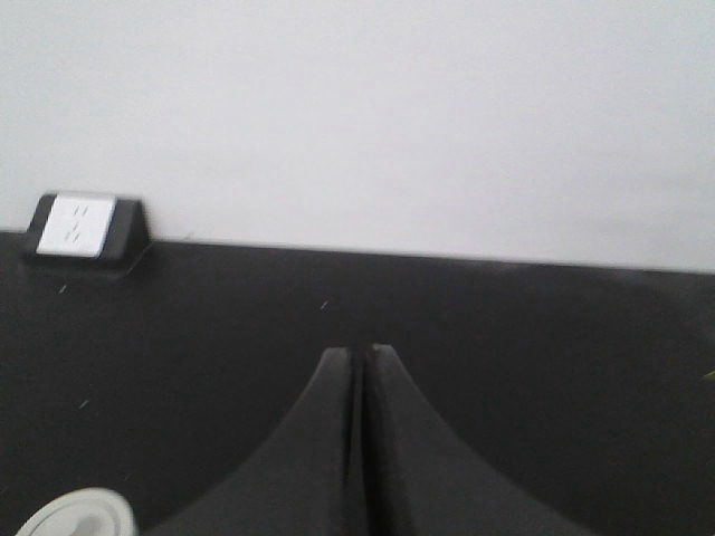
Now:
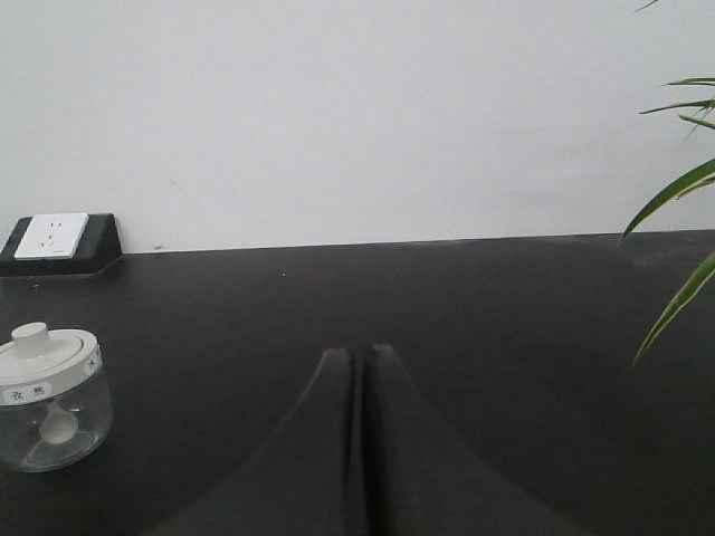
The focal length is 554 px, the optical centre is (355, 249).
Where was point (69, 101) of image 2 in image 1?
[90, 78]
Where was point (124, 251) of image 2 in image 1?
[153, 238]
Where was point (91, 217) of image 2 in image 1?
[118, 204]
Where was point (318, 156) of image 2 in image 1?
[371, 163]
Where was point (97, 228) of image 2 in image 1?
[124, 222]
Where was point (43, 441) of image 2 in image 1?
out of view
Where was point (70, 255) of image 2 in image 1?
[97, 254]
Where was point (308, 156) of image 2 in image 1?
[359, 163]
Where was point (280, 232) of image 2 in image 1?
[321, 235]
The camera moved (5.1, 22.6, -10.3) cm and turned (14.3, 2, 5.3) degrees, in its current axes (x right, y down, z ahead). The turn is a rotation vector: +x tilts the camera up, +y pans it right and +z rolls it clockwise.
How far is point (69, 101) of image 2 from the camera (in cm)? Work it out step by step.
Match in image 1: (90, 78)
Lens distortion: small
Without the rotation = (90, 78) rotated by (-14.3, -2, -5.3) degrees = (68, 245)
Disparity in y = 245 − 101 = 144 px
Pixels from centre = 245 − 249 = -4 px
Depth = (focal length × move down − pixels from centre × move ahead) / disparity = (554 × 22.6 − (-4) × (-10.3)) / 144 = (12520.4 − 41.2) / 144 = 12479.2 / 144 = 86.7 cm
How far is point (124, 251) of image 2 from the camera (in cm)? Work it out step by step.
Match in image 1: (153, 238)
Lens distortion: small
Without the rotation = (153, 238) rotated by (-14.3, -2, -5.3) degrees = (130, 400)
Disparity in y = 400 − 251 = 149 px
Pixels from centre = 400 − 249 = 151 px
Depth = (focal length × move down − pixels from centre × move ahead) / disparity = (554 × 22.6 − 151 × (-10.3)) / 149 = (12520.4 − (-1555.3)) / 149 = 14075.7 / 149 = 94.5 cm
